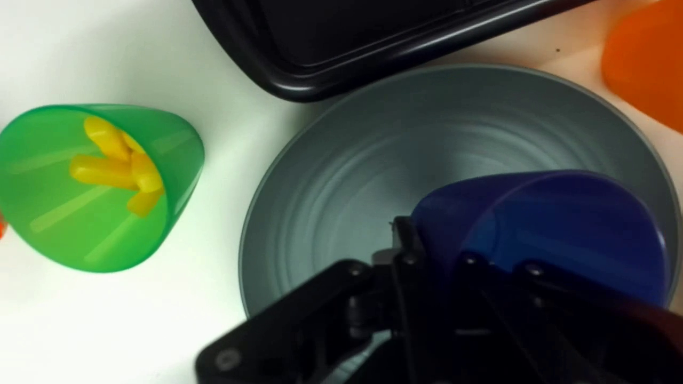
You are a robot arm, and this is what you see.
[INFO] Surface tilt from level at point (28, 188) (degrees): 81°
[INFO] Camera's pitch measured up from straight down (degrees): 21°
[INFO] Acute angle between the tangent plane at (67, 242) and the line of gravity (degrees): 9°
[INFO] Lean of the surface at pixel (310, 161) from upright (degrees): 43°
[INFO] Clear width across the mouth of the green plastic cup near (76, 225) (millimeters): 73mm
